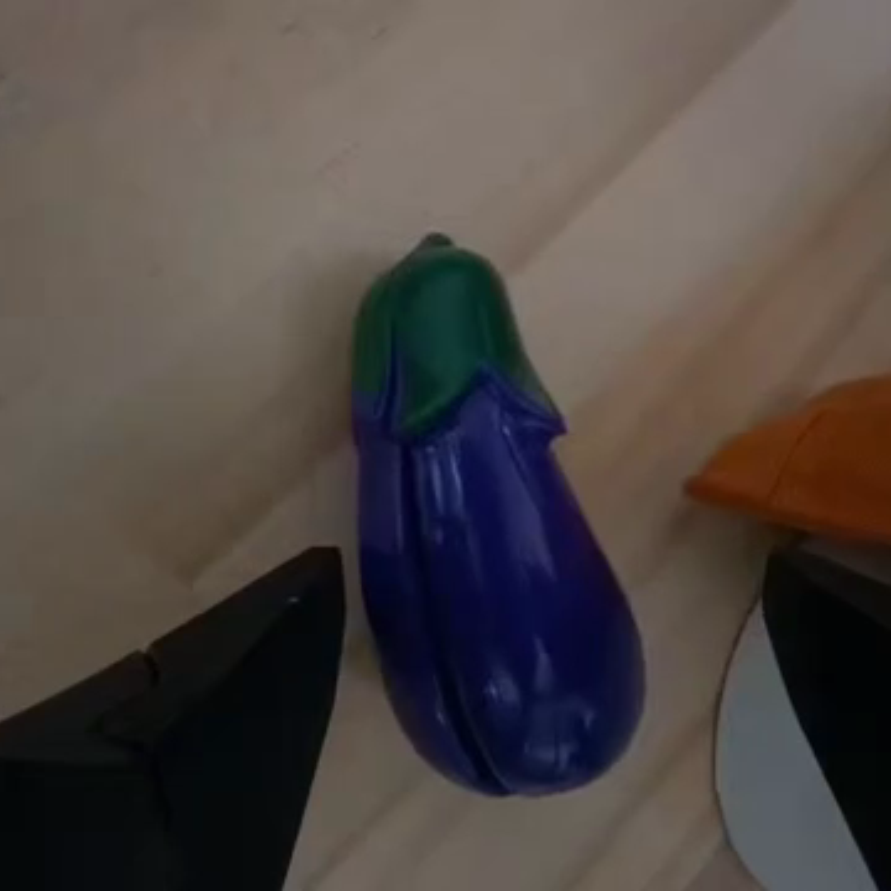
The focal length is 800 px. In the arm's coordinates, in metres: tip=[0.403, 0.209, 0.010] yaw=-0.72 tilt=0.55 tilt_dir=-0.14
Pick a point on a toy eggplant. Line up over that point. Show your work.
Toy eggplant: at (486, 568)
Where the gripper would land: (559, 592)
Error right in the image ~ -0.016 m
Error up in the image ~ 0.007 m
Image right, in the arm's axes = (cos(yaw), sin(yaw)) = (cos(-0.72), sin(-0.72)) = (0.752, -0.659)
Image up, in the arm's axes = (-sin(yaw), cos(yaw)) = (0.659, 0.752)
Move = error right * image right + error up * image up = -0.016 * (0.752, -0.659) + 0.007 * (0.659, 0.752) = (-0.007, 0.016) m
Goal = tip + move = (0.403, 0.209) + (-0.007, 0.016) = (0.396, 0.225) m
Length of the move = sqrt((-0.007)**2 + 0.016**2) = 0.017 m
Lined up before moving (within 0.02 m)? 0.017 < 0.02, so yes
